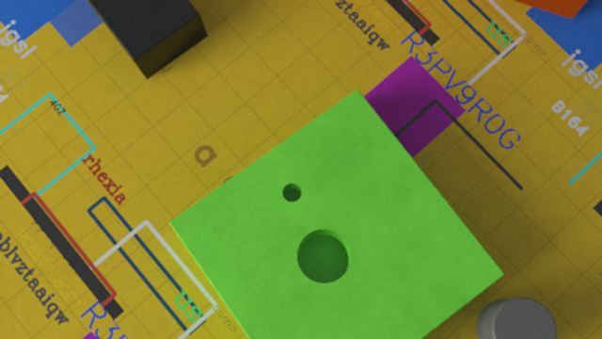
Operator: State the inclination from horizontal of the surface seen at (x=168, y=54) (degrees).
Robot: 90 degrees.
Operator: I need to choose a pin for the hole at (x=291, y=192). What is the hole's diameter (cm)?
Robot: 1 centimetre.
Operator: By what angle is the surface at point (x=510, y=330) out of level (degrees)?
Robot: 0 degrees.
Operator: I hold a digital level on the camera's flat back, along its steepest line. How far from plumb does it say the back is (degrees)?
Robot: 77 degrees.
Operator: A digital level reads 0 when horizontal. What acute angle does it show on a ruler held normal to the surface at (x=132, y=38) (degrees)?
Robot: 90 degrees.
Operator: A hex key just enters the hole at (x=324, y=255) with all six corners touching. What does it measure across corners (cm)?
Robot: 3 centimetres.
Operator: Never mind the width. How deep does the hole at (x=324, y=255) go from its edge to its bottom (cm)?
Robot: 2 centimetres.
